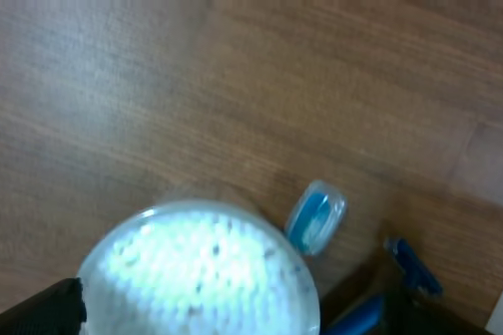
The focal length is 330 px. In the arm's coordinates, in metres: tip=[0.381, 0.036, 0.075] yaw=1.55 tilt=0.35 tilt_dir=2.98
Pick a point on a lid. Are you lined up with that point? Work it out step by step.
Lid: at (203, 279)
Going straight down, the gripper lands at: (223, 223)
Error right in the image: about -0.009 m
Error up in the image: about 0.001 m
Image right, in the arm's axes = (cos(yaw), sin(yaw)) = (cos(1.55), sin(1.55)) = (0.021, 1.000)
Image up, in the arm's axes = (-sin(yaw), cos(yaw)) = (-1.000, 0.021)
Move = error right * image right + error up * image up = -0.009 * (0.021, 1.000) + 0.001 * (-1.000, 0.021) = (-0.001, -0.009) m
Target = tip + move = (0.381, 0.036) + (-0.001, -0.009) = (0.380, 0.027) m
Length of the move = sqrt((-0.001)^2 + (-0.009)^2) = 0.009 m
Lined up (within 0.02 m)? 0.009 < 0.02, so yes
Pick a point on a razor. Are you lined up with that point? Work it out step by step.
Razor: at (412, 264)
Going straight down, the gripper lands at: (223, 223)
Error right in the image: about 0.107 m
Error up in the image: about -0.023 m
Image right, in the arm's axes = (cos(yaw), sin(yaw)) = (cos(1.55), sin(1.55)) = (0.021, 1.000)
Image up, in the arm's axes = (-sin(yaw), cos(yaw)) = (-1.000, 0.021)
Move = error right * image right + error up * image up = 0.107 * (0.021, 1.000) + (-0.023) * (-1.000, 0.021) = (0.025, 0.107) m
Target = tip + move = (0.381, 0.036) + (0.025, 0.107) = (0.406, 0.143) m
Length of the move = sqrt(0.025^2 + 0.107^2) = 0.110 m
Lined up (within 0.02 m)? 0.110 >= 0.02, so no
